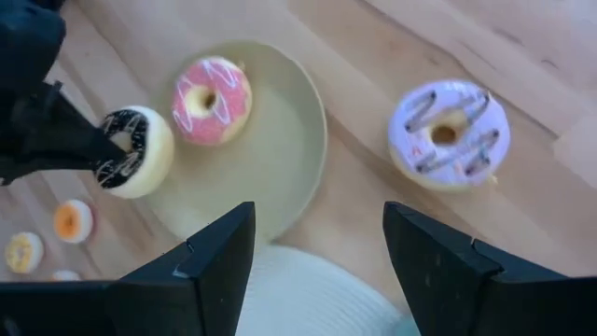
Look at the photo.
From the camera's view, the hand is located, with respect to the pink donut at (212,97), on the right.
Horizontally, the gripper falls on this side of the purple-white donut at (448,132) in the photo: left
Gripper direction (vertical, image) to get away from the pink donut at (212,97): down.
